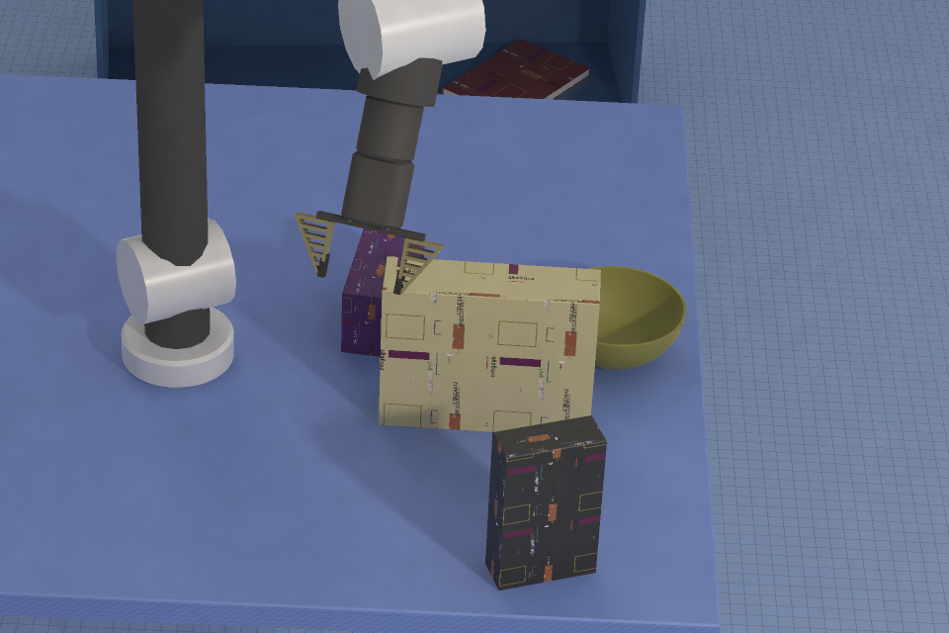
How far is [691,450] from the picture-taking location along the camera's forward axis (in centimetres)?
286.7

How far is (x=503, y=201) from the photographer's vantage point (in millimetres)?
3228

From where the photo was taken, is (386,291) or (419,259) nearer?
(419,259)

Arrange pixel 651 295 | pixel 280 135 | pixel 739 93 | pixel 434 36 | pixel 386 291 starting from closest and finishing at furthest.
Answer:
pixel 434 36
pixel 386 291
pixel 651 295
pixel 280 135
pixel 739 93

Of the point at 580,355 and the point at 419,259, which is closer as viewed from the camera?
the point at 419,259

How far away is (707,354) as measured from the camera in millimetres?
4095

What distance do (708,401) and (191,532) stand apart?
1.41 meters

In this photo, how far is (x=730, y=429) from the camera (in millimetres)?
3952

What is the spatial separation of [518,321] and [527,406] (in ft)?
0.35

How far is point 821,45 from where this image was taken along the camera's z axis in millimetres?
4841

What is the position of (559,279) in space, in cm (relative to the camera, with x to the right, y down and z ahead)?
(8.4, -3.7, 281.0)

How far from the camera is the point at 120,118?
334.1 cm

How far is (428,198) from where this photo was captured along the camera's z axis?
322.7cm

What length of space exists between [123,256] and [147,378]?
0.13m

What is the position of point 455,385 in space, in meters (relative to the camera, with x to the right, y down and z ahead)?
(-0.019, 0.069, 2.845)

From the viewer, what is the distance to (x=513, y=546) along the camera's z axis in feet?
8.70

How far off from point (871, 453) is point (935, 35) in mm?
1203
